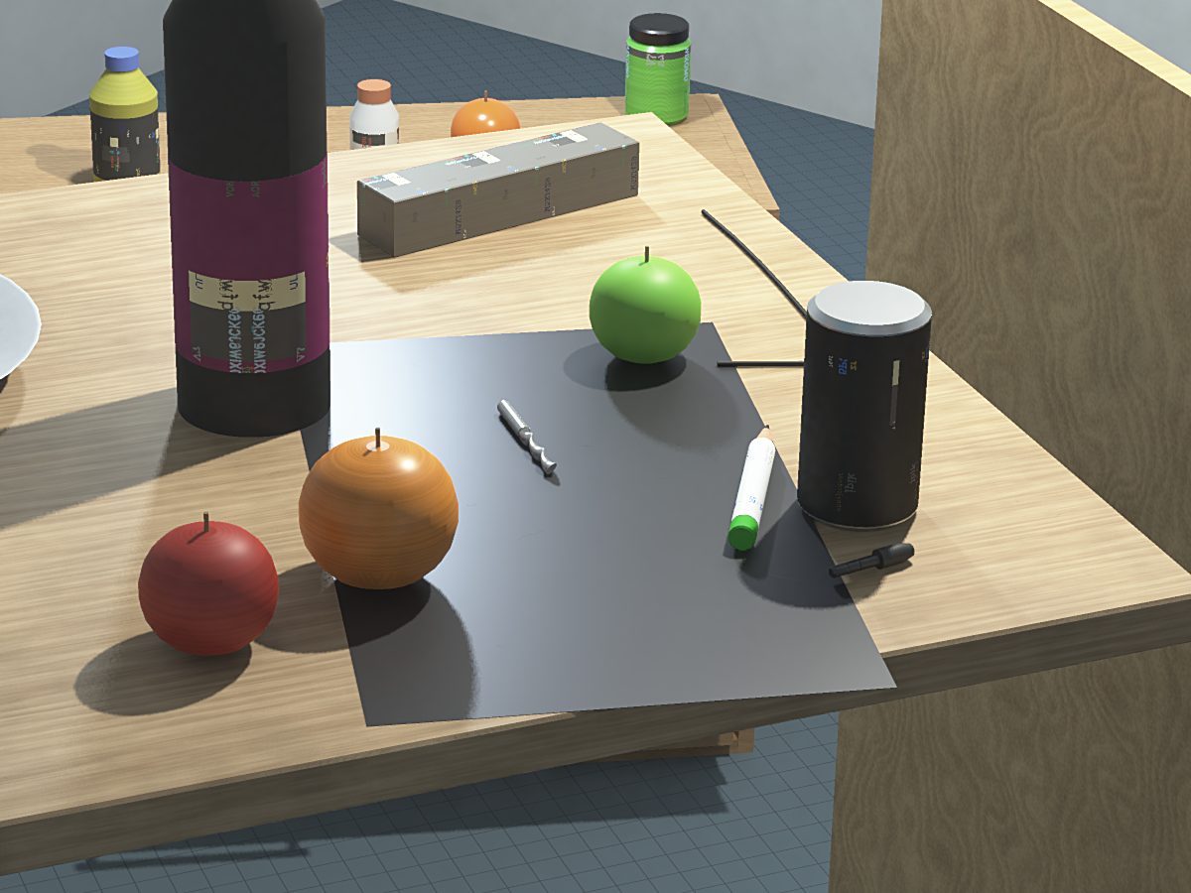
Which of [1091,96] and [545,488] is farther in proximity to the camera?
[1091,96]

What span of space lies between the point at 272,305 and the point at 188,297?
49mm

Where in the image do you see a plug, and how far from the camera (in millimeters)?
[875,560], 1765 millimeters

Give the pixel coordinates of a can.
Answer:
(863,405)

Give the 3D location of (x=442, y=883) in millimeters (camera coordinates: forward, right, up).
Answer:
(3099, -141, -403)

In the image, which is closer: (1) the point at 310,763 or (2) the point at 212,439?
(1) the point at 310,763

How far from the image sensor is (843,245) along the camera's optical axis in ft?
14.681

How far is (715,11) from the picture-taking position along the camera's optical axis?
4.964 meters

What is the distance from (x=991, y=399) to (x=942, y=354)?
7.4 cm

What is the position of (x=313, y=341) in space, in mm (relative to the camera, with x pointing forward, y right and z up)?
(1891, -159, 59)

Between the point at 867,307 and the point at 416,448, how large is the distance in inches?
9.93

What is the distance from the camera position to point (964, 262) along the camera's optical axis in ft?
7.759

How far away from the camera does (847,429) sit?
1779mm

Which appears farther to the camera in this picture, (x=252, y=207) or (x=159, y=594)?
(x=252, y=207)

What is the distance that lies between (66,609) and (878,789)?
1.061 m

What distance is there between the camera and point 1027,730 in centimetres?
238.3

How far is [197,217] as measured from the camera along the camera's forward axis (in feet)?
6.055

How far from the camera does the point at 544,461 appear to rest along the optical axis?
73.37 inches

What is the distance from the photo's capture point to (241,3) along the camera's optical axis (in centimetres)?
179.4
